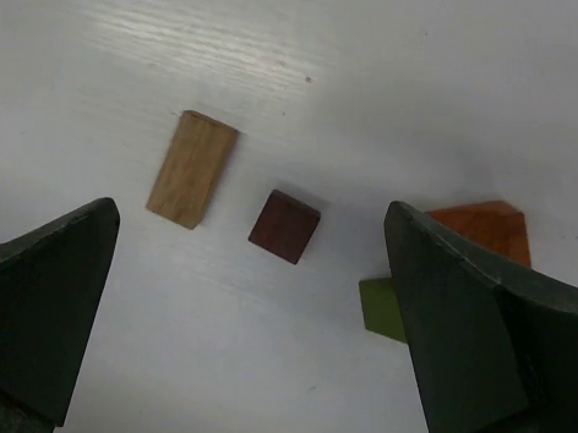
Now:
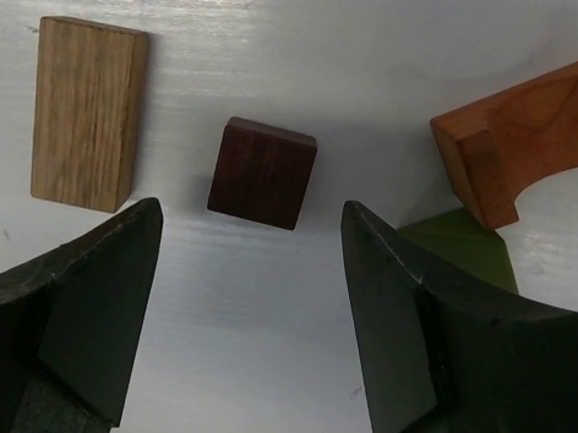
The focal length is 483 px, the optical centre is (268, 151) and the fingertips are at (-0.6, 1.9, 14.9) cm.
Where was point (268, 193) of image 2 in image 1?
[286, 238]
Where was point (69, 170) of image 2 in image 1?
[173, 198]
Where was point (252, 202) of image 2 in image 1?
[275, 242]
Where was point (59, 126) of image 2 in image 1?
[175, 172]
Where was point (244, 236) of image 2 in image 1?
[265, 264]
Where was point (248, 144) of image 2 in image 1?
[280, 206]
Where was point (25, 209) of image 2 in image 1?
[134, 215]
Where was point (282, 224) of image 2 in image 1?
[290, 259]
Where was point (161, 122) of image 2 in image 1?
[232, 183]
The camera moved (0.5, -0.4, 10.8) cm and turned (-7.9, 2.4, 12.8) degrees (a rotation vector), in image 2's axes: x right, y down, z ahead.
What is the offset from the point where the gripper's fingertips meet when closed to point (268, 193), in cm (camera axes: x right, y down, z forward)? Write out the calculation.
Same point in image 1: (286, 238)
Lens distortion: small, but the point shifts too little to triangulate reliably
Depth by eye ~ 15.4 cm
Right of the camera = (x - centre x) * depth / focal length = (268 - 268) * 15.4 / 483 = 0.0 cm
Down from the camera = (y - centre y) * depth / focal length = (193 - 151) * 15.4 / 483 = 1.3 cm
From the fingertips = (right, down, depth) - fingertips = (0.0, 1.3, 15.4) - (-0.6, 1.9, 14.9) = (0.6, -0.6, 0.5) cm
Would closing now pinch that exact spot? maybe
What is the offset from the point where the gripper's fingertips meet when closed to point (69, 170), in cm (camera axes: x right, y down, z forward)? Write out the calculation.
Same point in image 1: (173, 198)
Lens distortion: small
With the camera's turn undone = (173, 198) rotated by (7.9, -2.4, -12.8) degrees = (158, 154)
Parallax in x = 158 - 69 = 89 px
Pixels from centre = 158 - 268 = -110 px
Depth = (focal length * move right - pixels from centre * move ahead) / parallax = (483 * 0.5 - (-110) * 10.8) / 89 = (241.5 - (-1188)) / 89 = 1429.5 / 89 = 16.1 cm
Right of the camera = (x - centre x) * depth / focal length = (69 - 268) * 16.1 / 483 = -6.6 cm
Down from the camera = (y - centre y) * depth / focal length = (170 - 151) * 16.1 / 483 = 0.6 cm
From the fingertips = (right, down, depth) - fingertips = (-6.6, 0.6, 16.1) - (-0.6, 1.9, 14.9) = (-6.0, -1.3, 1.2) cm
Would closing now pinch that exact spot? no
